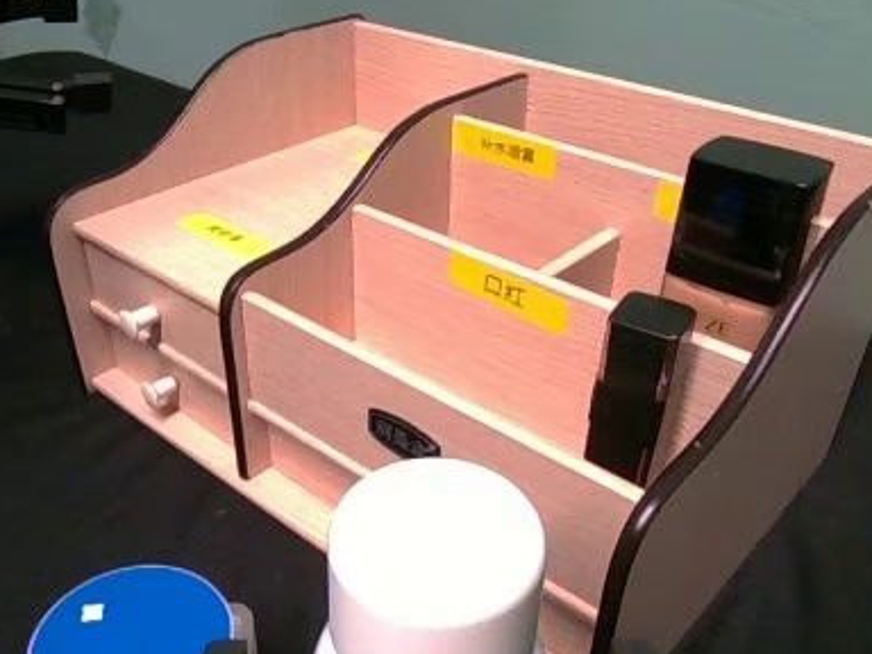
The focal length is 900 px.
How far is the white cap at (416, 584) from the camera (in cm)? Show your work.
Real size ~ 3.3 cm
Edges: (330, 584), (541, 584)
Apparent size = 541 - 330 = 211 px
Distance from the camera = focal length * real size / apparent size = 900 * 3.3 / 211 = 14.1 cm
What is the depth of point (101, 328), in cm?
40.6
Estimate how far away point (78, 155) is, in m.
0.67
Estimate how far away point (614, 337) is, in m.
0.24
